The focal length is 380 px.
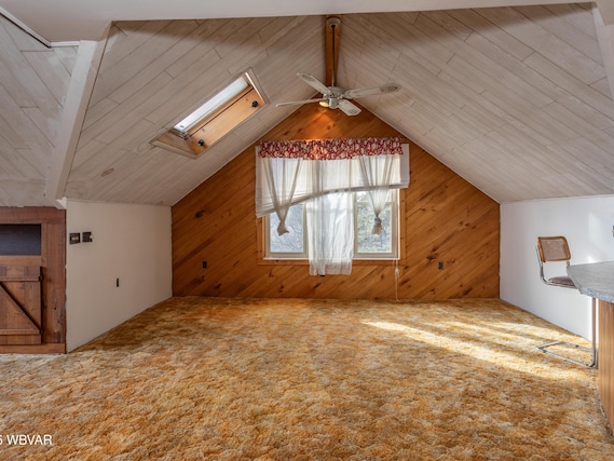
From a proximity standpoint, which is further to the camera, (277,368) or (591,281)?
(277,368)

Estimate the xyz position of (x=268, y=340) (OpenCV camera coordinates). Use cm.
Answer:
(-37, 106, 366)

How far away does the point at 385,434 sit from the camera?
206 cm

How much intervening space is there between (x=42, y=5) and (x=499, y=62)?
8.92 ft

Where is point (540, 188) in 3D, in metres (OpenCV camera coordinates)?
(2.49, -0.45, 4.05)

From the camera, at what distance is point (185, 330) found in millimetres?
3978

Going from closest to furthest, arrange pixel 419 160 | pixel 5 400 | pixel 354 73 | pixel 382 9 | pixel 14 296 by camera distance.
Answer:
pixel 382 9
pixel 5 400
pixel 14 296
pixel 354 73
pixel 419 160

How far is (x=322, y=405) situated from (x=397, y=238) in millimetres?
3484

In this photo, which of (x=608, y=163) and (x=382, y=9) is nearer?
(x=382, y=9)

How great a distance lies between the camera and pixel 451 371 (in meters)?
2.89

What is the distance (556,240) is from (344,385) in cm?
230

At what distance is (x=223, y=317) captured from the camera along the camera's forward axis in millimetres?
4489

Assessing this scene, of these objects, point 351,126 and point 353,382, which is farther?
point 351,126

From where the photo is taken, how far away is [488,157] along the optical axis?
13.6 ft

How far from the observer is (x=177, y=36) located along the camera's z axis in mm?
2494

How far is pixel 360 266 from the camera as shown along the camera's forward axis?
549 centimetres

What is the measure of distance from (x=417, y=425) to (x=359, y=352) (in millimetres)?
1194

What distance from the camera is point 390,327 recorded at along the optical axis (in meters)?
4.08

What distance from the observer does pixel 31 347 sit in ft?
11.1

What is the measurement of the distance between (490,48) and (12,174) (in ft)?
12.1

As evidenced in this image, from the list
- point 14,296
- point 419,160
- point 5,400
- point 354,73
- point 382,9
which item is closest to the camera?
point 382,9

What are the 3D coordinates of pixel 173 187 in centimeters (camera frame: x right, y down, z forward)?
(-176, -57, 500)

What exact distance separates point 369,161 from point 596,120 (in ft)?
9.90
